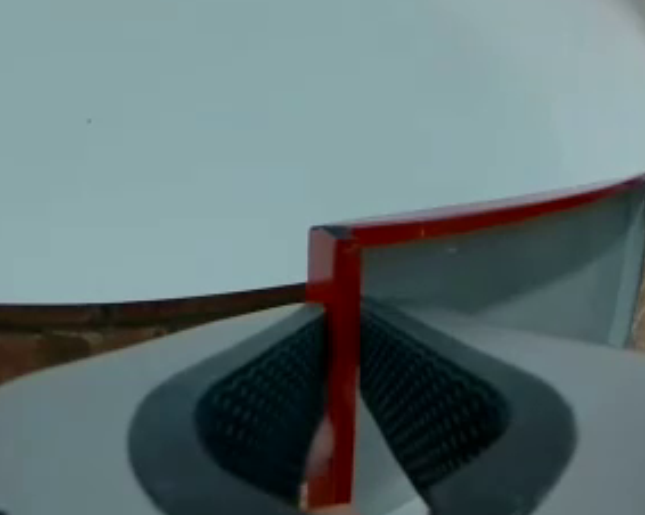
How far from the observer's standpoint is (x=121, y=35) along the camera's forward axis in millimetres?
172

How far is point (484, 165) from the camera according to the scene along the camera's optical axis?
1.009 ft

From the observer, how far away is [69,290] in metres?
0.162

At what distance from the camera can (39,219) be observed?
0.155m

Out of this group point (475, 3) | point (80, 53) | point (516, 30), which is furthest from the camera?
point (516, 30)

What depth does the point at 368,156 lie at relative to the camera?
0.247m

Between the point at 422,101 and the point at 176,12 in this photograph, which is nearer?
the point at 176,12

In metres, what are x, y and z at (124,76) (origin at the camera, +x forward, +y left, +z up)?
(0.174, 0.125, 0.101)

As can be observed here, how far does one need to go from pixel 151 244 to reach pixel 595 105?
745mm

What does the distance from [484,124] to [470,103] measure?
0.087 feet

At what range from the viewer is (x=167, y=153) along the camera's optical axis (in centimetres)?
18.6

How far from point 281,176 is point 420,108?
0.153 meters

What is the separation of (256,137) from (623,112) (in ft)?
2.911

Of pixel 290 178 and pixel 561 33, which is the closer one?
pixel 290 178

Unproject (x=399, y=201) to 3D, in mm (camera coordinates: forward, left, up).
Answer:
(256, -59, 40)

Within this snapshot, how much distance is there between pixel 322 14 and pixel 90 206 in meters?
0.233

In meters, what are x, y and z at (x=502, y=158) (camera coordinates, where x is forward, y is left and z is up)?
(0.325, -0.190, 0.094)

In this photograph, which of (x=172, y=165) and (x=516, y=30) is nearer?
(x=172, y=165)

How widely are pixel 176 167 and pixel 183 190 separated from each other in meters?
0.014

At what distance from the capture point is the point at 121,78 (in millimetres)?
174

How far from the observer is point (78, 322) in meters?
0.163

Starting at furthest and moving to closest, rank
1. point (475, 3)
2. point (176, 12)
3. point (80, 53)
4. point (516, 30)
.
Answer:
1. point (516, 30)
2. point (475, 3)
3. point (176, 12)
4. point (80, 53)

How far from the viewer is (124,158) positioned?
0.175 m
